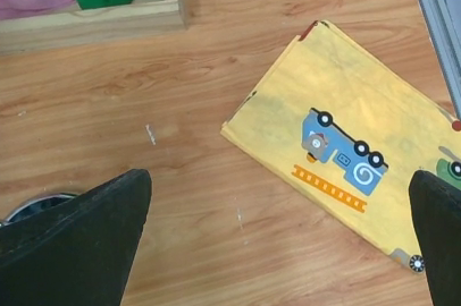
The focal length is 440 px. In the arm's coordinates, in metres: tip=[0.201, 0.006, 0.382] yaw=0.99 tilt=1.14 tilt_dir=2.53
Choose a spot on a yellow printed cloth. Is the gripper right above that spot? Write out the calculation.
Yellow printed cloth: at (332, 121)
Going straight down, the gripper lands at: (272, 230)
Offset right in the image ≈ 0.068 m
Offset up in the image ≈ 0.127 m
Image right, in the arm's axes = (cos(yaw), sin(yaw)) = (cos(0.99), sin(0.99)) = (0.549, 0.836)
Image up, in the arm's axes = (-sin(yaw), cos(yaw)) = (-0.836, 0.549)
Move = offset right * image right + offset up * image up = 0.068 * (0.549, 0.836) + 0.127 * (-0.836, 0.549) = (-0.069, 0.127) m
New position = tip + move = (0.201, 0.006) + (-0.069, 0.127) = (0.132, 0.133) m
Length of the move = sqrt((-0.069)^2 + 0.127^2) = 0.145 m
Lined up (within 0.02 m)? 0.145 >= 0.02, so no
